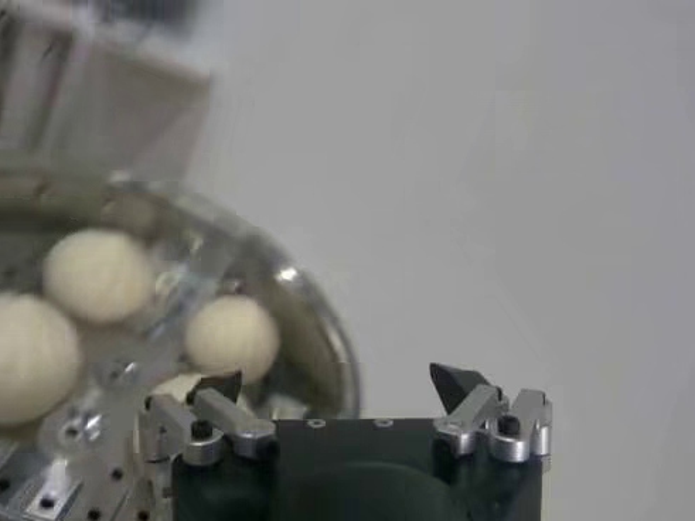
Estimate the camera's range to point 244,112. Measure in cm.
80

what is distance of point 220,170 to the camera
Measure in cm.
83

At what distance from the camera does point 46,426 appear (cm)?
25

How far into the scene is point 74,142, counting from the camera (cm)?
127

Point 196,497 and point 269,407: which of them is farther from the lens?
point 269,407

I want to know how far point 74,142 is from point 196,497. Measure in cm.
142

